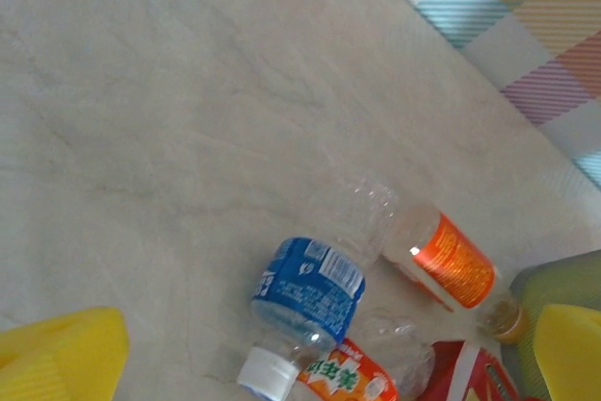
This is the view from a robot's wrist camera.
Operator: Measure the sideways offset of the orange-labelled bottle at (447, 259) from the jaws.
a. right 0.092m
b. left 0.092m
Robot: a
Operator: sideways move needed to align with the blue-labelled bottle at (306, 285)?
Robot: left 0.013m
Operator: what's the side-to-side gap from the fingers to the white cap at (265, 377)
a. left 0.034m
b. right 0.034m
Robot: a
Operator: in the cam frame, jaws up or down toward the white cap at (265, 377)
a. up
b. down
Robot: b
